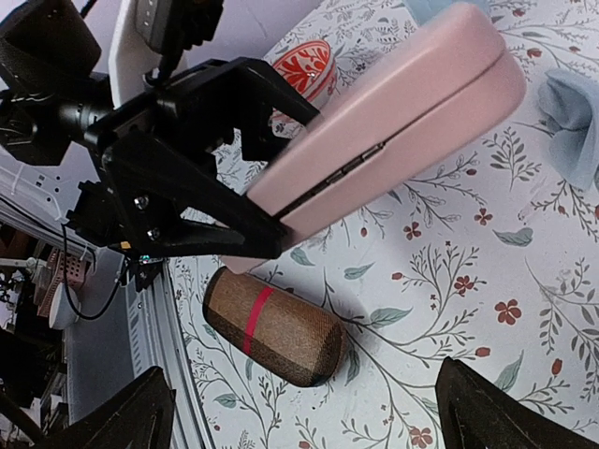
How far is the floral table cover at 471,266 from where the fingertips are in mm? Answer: About 150 mm
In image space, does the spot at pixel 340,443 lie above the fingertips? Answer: No
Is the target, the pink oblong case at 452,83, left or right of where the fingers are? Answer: Right
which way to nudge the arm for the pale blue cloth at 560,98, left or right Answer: Right
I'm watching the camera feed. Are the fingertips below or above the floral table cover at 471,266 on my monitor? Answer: Below
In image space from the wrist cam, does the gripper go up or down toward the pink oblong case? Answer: Up
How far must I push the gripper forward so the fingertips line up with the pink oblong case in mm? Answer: About 14 mm
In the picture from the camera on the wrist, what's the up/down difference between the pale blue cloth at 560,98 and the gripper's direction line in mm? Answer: Up: 98 mm
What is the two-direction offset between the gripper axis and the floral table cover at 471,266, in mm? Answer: Right: 112 mm / down: 20 mm
